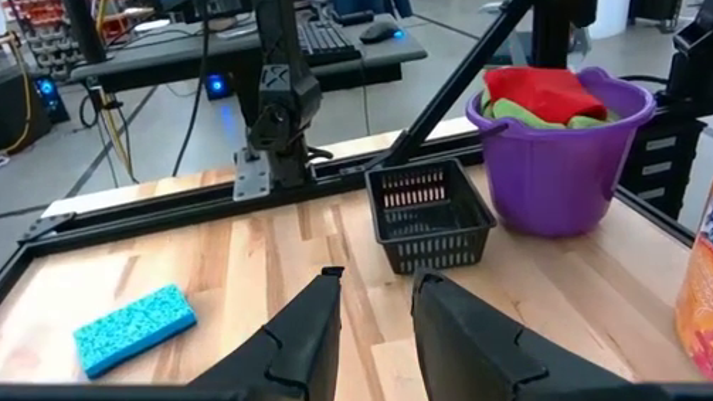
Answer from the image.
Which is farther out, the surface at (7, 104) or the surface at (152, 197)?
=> The surface at (7, 104).
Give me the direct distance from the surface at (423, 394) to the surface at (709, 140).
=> Roughly 2.61 m.
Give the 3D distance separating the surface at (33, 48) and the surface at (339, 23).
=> Roughly 4.31 m.
